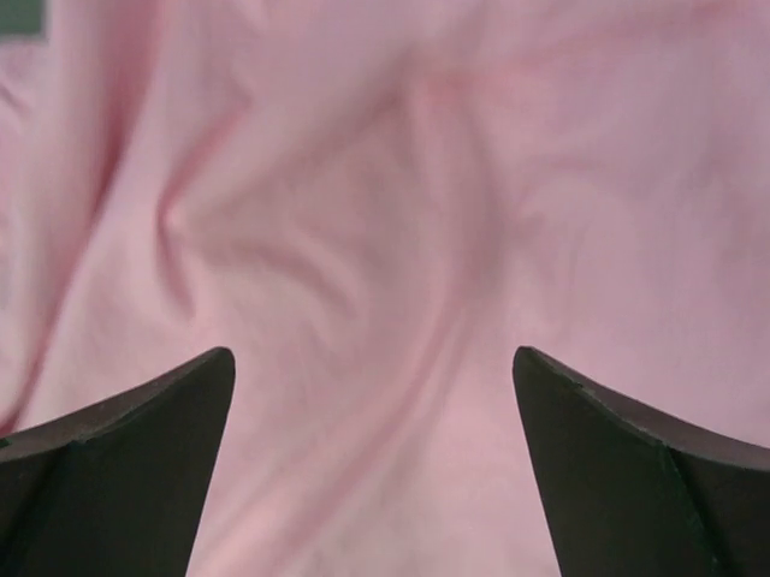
Distance, please: fingertips to the pink fabric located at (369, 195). Estimated at 12.0 cm.
